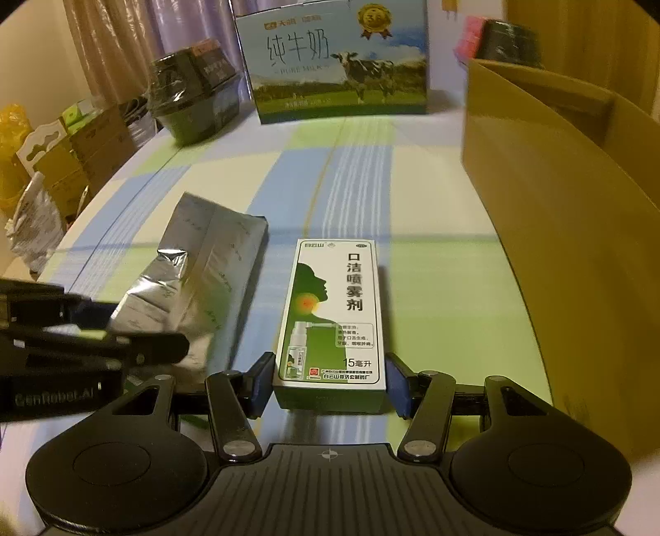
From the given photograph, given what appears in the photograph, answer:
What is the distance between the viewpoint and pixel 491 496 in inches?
1.56

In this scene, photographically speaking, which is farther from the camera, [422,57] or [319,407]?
[422,57]

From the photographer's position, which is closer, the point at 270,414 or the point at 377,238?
the point at 270,414

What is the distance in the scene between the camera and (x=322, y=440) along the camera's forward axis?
15.9 cm

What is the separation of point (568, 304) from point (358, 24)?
1.388 ft

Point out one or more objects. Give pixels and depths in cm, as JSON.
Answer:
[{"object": "green-and-white spray box", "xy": [334, 313], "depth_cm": 14.9}]

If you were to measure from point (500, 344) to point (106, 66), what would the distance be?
6.736ft

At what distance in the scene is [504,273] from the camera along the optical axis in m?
0.22

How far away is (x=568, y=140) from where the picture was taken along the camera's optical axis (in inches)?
4.29

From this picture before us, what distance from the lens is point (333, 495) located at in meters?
0.05

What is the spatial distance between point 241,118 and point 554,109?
0.51 meters

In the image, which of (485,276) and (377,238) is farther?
(377,238)

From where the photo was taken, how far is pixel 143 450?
49 mm

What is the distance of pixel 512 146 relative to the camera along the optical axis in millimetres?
180

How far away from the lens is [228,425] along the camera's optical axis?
6.7 centimetres

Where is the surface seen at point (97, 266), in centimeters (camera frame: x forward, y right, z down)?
(29.5, -27.5, -2.3)

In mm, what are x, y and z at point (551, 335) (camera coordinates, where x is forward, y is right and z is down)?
(153, 138, 30)

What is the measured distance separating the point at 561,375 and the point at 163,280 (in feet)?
0.82
